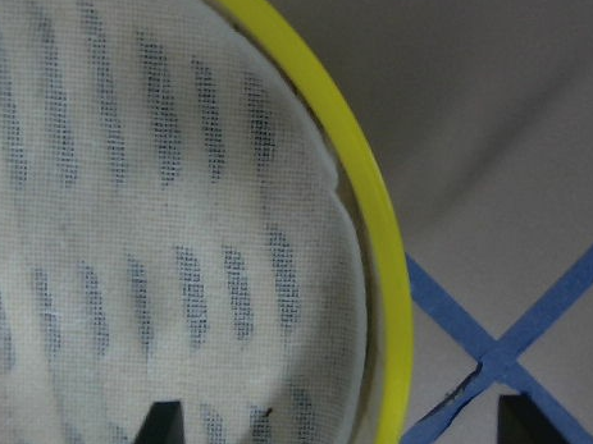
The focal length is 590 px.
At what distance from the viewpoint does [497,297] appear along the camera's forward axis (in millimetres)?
199

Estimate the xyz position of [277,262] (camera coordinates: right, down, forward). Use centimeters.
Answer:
(-0.5, 1.2, 16.8)

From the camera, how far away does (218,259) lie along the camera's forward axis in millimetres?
170

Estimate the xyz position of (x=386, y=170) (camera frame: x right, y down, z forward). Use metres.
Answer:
(0.029, -0.017, 0.191)

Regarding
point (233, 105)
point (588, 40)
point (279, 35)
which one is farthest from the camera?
point (588, 40)

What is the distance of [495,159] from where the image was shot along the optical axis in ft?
0.629

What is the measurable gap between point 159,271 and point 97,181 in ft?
0.102

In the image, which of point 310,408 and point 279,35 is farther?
point 310,408

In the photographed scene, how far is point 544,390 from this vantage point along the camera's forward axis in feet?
0.671

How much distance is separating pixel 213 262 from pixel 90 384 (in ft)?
0.169

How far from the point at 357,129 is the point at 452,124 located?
0.062m

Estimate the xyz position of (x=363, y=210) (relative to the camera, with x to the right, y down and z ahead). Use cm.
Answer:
(1.6, -0.3, 14.4)

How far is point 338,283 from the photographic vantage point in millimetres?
166

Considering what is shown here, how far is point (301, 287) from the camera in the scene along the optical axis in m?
0.169

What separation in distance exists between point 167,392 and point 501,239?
116 millimetres

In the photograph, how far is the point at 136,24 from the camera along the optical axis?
0.516 ft

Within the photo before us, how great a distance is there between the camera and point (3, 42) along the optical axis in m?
0.160

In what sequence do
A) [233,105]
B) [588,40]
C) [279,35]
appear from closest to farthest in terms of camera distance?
[279,35]
[233,105]
[588,40]

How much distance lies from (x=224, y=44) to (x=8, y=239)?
0.272 feet

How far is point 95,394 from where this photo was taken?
0.176 metres

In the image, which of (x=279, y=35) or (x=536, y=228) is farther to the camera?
(x=536, y=228)

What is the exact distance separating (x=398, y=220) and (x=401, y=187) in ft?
0.036

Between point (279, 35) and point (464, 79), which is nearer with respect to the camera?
point (279, 35)
